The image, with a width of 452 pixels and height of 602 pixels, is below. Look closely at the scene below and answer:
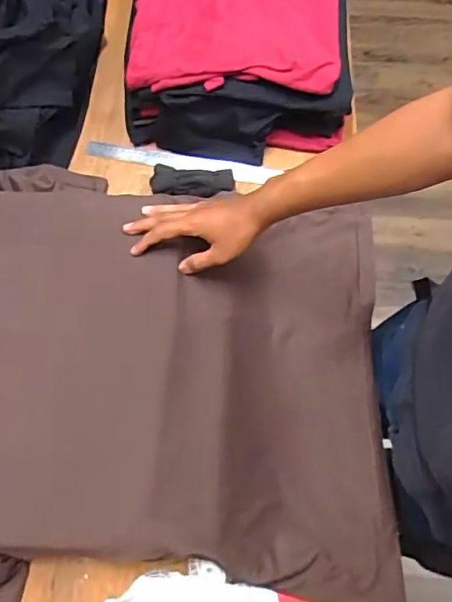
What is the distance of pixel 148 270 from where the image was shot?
678 mm

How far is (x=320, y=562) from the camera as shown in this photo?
0.647 meters

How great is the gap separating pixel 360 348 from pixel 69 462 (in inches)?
15.21

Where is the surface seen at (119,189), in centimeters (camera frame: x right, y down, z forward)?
(-16.8, -17.7, 85.2)

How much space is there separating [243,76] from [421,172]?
1.248 feet

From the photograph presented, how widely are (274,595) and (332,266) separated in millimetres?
412

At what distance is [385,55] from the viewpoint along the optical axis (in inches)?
75.67

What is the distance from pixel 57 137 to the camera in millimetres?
866

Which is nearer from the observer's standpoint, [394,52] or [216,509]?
[216,509]

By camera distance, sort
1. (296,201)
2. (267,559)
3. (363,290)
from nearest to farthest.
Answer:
(296,201)
(267,559)
(363,290)

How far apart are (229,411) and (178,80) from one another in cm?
47.0

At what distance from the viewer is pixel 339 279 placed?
76.9 cm

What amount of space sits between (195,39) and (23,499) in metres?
0.680

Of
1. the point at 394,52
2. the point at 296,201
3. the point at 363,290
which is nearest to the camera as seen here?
the point at 296,201

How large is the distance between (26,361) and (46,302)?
0.070m

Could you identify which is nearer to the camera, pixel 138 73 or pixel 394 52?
pixel 138 73

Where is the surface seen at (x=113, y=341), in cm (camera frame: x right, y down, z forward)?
(-13.1, 4.5, 64.8)

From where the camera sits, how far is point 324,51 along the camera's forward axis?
2.645 ft

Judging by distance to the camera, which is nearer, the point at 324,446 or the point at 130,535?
the point at 130,535

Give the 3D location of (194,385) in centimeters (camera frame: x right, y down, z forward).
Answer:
(-3.6, 9.6, 64.2)

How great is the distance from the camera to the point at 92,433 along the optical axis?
2.003ft

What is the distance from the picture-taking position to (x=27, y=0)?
31.82 inches

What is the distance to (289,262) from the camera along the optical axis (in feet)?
2.528
